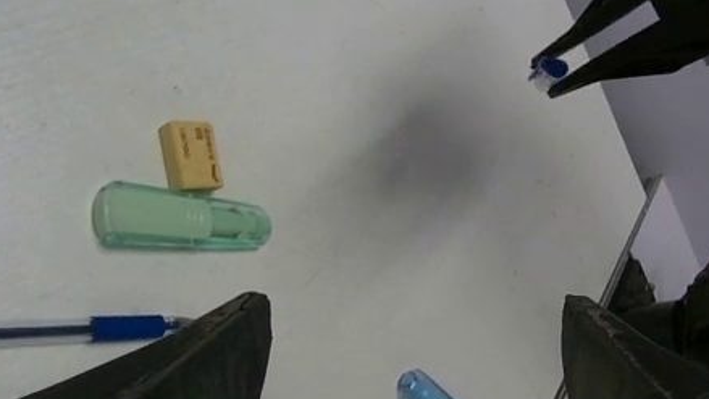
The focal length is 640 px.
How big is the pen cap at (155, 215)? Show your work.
Physical size ≈ 8.4 cm
Endpoints: (92, 213), (268, 219)
Size in pixels = √((268 - 92)² + (219 - 213)²) = 176 px
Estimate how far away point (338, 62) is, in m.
0.402
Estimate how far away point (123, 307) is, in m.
0.268
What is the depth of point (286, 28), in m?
0.372
